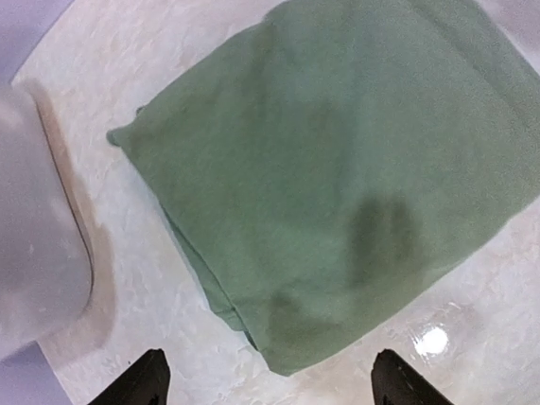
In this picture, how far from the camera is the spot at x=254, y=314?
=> 218 mm
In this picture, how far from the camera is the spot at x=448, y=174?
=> 178 mm
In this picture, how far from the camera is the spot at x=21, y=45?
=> 325 mm
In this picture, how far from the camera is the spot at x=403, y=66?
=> 186 mm
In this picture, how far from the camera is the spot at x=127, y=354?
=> 289 mm
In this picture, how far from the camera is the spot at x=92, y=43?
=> 288 mm
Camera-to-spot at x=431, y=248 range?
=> 181 mm
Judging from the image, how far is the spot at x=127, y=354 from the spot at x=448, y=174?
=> 333 mm
